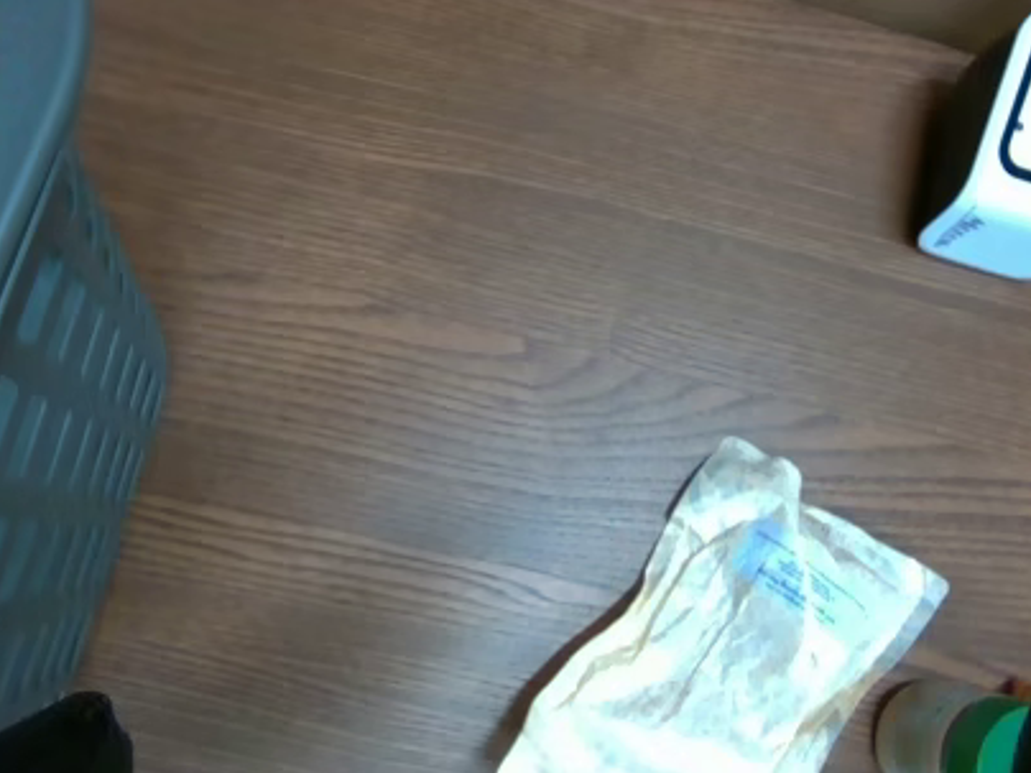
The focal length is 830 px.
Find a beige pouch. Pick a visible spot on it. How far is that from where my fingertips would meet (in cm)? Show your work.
Where the fingertips would meet: pixel (523, 742), depth ≈ 9.5 cm
Beige pouch: pixel (690, 715), depth ≈ 41.4 cm
Ahead = object depth - fingertip depth = 41.4 - 9.5 = 31.9 cm
Right of the fingertips ≈ 8.0 cm
Down from the fingertips ≈ 9.9 cm
Straight-line distance = sqrt(ahead^2 + right^2 + down^2) = sqrt(31.9^2 + 8.0^2 + 9.9^2) = 34.3 cm
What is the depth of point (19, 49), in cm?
16.8
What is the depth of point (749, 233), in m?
0.48
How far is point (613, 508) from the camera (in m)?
0.45
